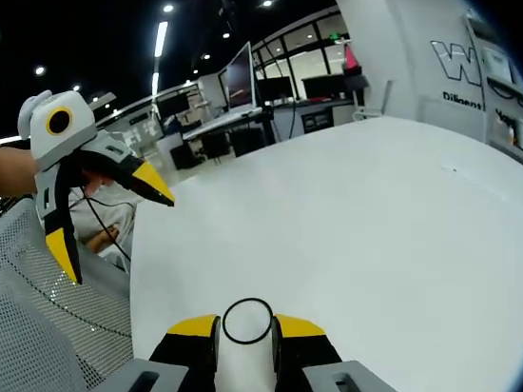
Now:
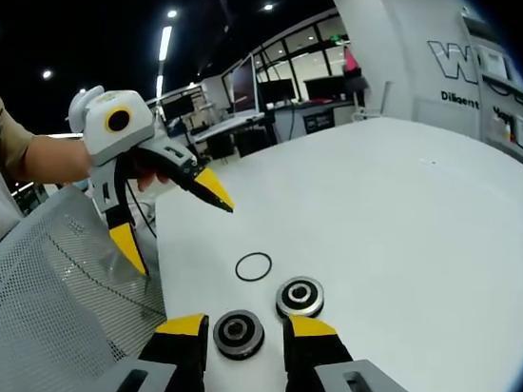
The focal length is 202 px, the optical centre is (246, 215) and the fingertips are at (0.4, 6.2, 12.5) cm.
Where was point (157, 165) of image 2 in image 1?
[100, 166]
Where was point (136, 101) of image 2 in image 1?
[77, 100]
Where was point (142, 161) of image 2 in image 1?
[87, 164]
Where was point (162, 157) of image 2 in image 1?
[103, 156]
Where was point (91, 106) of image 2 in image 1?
[36, 109]
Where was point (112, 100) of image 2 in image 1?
[54, 101]
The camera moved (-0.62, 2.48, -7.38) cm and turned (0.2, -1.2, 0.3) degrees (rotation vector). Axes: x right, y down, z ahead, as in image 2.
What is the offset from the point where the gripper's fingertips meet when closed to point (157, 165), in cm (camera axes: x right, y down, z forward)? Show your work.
In image 1: (100, 166)
Lens distortion: too large to triangulate
Estimated depth ≈ 20.0 cm
Right of the camera ≈ -9.7 cm
Down from the camera ≈ -5.5 cm
From the fingertips = (right, down, depth) - fingertips = (-9.7, -5.5, 20.0) - (0.4, 6.2, 12.5) = (-10.1, -11.7, 7.5) cm
Is that point where the fingertips would close? no
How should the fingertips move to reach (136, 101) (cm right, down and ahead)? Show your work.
In image 1: (77, 100)
Lens distortion: too large to triangulate
Estimated depth ≈ 15.7 cm
Right of the camera ≈ -11.0 cm
Down from the camera ≈ -11.5 cm
From the fingertips = (right, down, depth) - fingertips = (-11.0, -11.5, 15.7) - (0.4, 6.2, 12.5) = (-11.4, -17.7, 3.2) cm
Is that point where the fingertips would close? no
